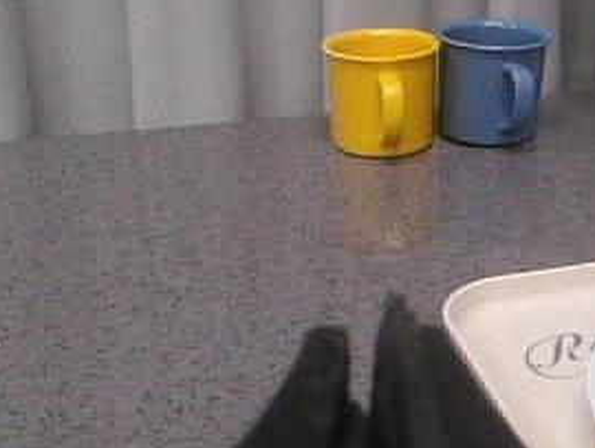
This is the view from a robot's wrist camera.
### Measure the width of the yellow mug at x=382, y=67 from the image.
6.7cm.

